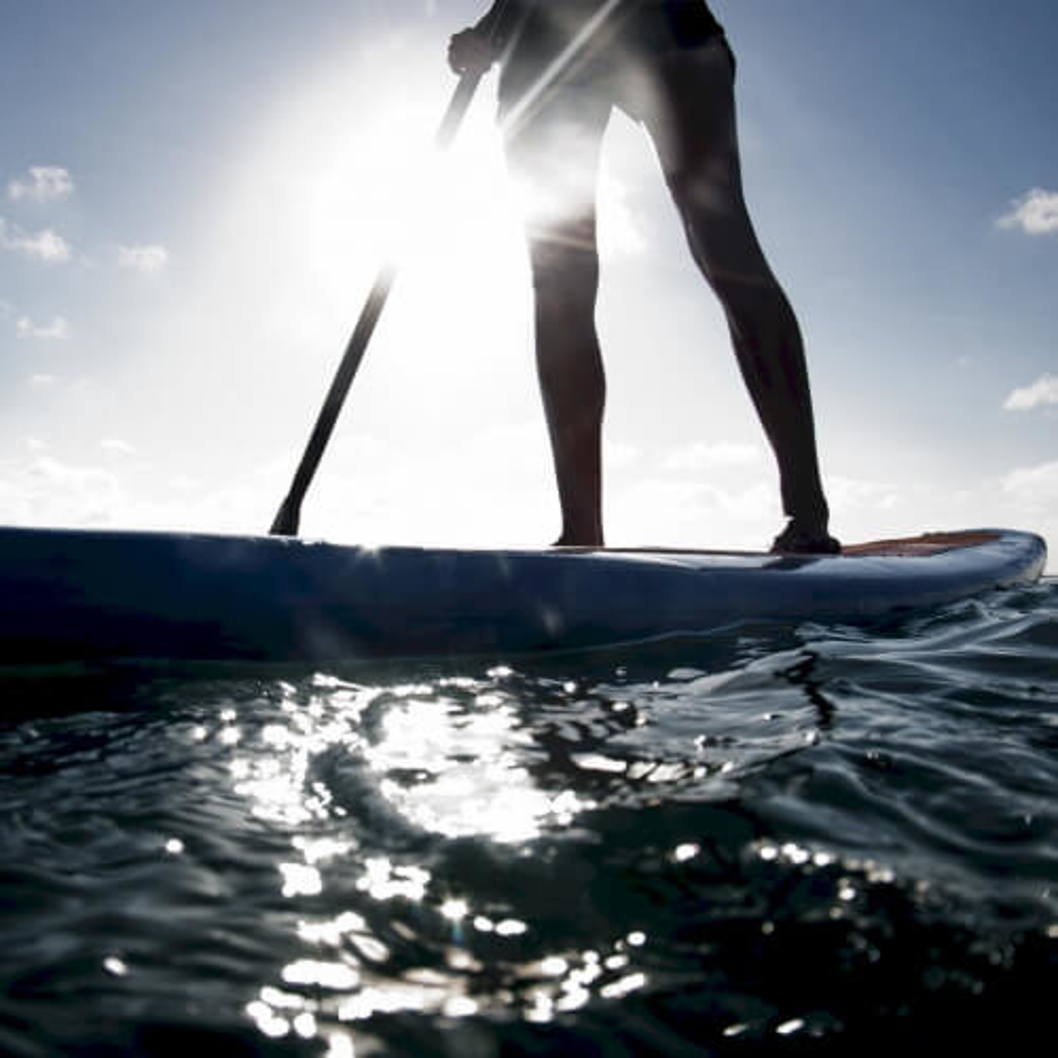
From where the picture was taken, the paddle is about 2.34 m away.
